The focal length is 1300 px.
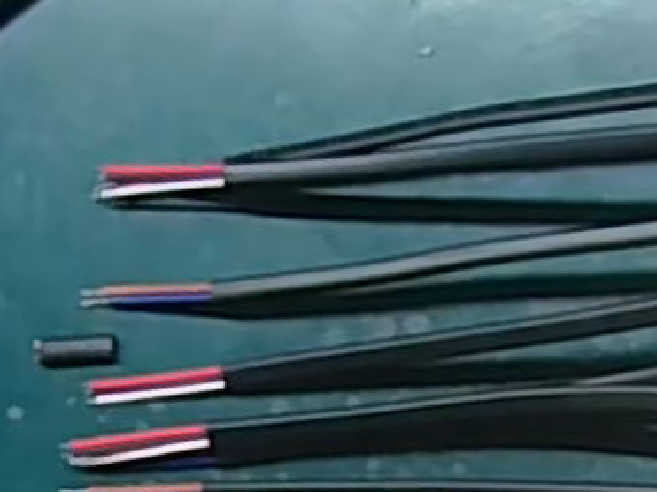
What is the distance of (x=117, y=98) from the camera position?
0.28m

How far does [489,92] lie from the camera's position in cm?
26.3

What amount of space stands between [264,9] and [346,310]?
6.5 cm

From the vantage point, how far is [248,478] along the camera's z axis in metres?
0.26

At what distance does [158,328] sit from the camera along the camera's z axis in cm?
27.0

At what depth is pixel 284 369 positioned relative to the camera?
0.26 meters

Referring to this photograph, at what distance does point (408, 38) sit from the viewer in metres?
0.27

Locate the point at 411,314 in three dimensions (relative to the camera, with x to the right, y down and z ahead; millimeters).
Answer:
(17, 14, 260)

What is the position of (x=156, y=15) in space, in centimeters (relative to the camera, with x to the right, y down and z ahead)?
(-3.5, -4.7, 28.0)

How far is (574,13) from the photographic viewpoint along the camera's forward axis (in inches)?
10.29

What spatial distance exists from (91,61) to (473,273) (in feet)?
0.30

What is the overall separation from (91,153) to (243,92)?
0.113ft

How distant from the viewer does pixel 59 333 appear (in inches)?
10.73

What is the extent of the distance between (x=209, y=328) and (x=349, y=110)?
0.05 meters

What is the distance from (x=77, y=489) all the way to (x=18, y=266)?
48mm

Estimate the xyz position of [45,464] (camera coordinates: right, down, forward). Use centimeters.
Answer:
(-5.7, 4.5, 26.8)

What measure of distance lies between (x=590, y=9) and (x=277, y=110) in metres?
0.07

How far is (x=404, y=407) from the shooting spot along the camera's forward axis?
0.840 feet
